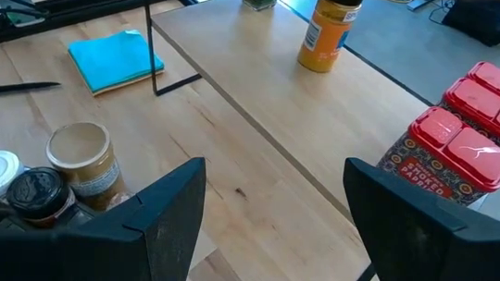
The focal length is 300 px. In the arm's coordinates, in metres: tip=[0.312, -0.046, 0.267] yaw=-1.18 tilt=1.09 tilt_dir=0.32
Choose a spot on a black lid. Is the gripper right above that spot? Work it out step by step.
Black lid: pixel (37, 192)
Where the gripper would land: below the picture
Offset right in the picture ≈ -0.177 m
Offset up in the picture ≈ 0.069 m
Picture right, in the arm's axes = (cos(yaw), sin(yaw)) = (cos(-1.18), sin(-1.18)) = (0.381, -0.925)
Picture up, in the arm's axes = (-sin(yaw), cos(yaw)) = (0.925, 0.381)
Move = offset right · picture right + offset up · picture up = -0.177 · (0.381, -0.925) + 0.069 · (0.925, 0.381) = (-0.004, 0.190) m
Target = tip + move = (0.312, -0.046) + (-0.004, 0.190) = (0.308, 0.144) m
Distance to move = √((-0.004)² + 0.190²) = 0.190 m
Lined up (within 0.02 m)? 0.190 ≥ 0.02, so no
